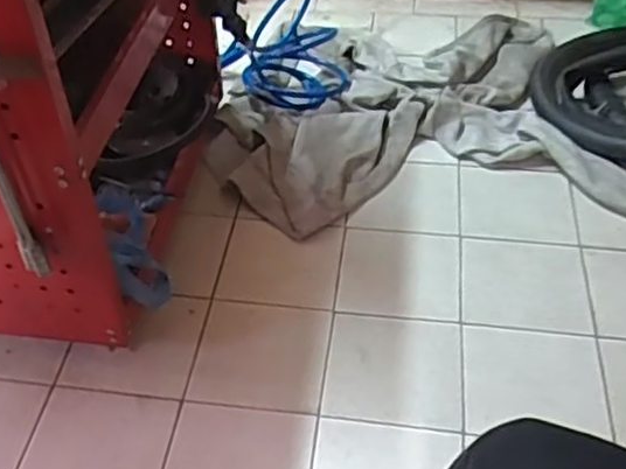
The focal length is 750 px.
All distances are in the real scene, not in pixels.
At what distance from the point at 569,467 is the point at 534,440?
0.092ft

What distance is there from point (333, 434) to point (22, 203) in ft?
1.730

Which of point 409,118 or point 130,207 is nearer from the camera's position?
point 130,207

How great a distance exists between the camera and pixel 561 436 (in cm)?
46.5

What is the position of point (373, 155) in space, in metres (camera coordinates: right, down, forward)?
(0.114, -0.151, 1.485)

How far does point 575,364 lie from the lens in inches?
46.20

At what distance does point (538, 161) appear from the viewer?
4.953ft

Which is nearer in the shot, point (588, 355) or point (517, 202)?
point (588, 355)

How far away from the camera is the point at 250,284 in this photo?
1281 mm

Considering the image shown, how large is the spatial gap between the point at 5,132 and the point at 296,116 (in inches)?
32.14

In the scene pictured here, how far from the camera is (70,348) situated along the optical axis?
1146mm

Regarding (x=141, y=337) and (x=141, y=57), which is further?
(x=141, y=57)

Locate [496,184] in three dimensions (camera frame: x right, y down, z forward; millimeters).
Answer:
(349, -93, 1481)

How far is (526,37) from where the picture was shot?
1888 mm

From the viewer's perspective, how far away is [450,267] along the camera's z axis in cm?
131.1

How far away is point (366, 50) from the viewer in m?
1.824

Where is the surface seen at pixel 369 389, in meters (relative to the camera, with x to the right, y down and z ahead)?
(0.083, 0.232, 1.121)

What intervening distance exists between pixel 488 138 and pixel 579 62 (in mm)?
319

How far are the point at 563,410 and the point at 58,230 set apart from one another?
2.496 ft

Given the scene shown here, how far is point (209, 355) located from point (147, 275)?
0.559 feet

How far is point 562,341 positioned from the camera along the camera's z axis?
3.951ft

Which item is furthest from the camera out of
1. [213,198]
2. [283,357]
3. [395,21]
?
[395,21]

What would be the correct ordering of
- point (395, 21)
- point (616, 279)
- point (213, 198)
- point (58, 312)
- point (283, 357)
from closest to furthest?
point (58, 312), point (283, 357), point (616, 279), point (213, 198), point (395, 21)
